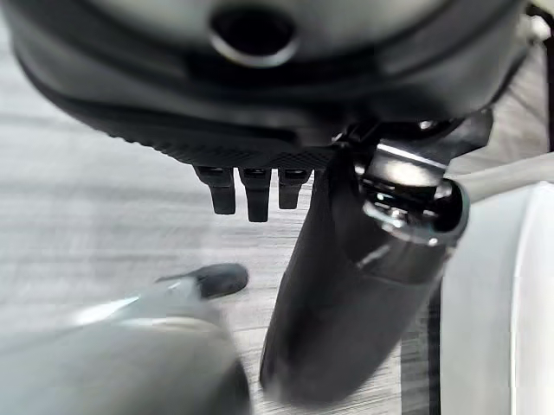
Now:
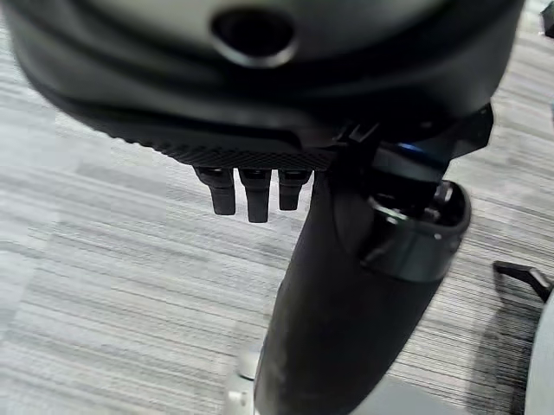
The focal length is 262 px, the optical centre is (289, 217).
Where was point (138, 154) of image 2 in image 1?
[65, 166]
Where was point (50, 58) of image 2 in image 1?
on the gripper
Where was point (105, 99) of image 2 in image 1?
on the gripper
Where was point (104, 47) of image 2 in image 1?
on the gripper
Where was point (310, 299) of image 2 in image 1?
on the gripper
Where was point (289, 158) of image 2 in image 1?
on the gripper
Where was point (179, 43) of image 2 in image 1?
on the gripper
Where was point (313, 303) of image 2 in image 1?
on the gripper
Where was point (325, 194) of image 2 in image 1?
on the gripper
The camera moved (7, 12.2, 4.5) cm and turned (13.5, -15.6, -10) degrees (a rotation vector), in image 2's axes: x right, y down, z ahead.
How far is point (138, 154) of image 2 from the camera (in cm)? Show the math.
Same point in image 1: (65, 166)
Lens distortion: small
Without the rotation = (65, 166) rotated by (-13.5, 15.6, 10) degrees = (176, 206)
Shift in y = 206 - 154 = 52 px
Pixels from centre = 206 - 217 = -11 px
Depth = (focal length * move down - pixels from centre * move ahead) / shift = (262 * 12.2 - (-11) * 4.5) / 52 = (3196.4 - (-49.5)) / 52 = 3245.9 / 52 = 62.4 cm
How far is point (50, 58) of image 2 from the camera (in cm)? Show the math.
Same point in image 1: it moves with the camera, so can't triangulate
Depth: about 4.6 cm
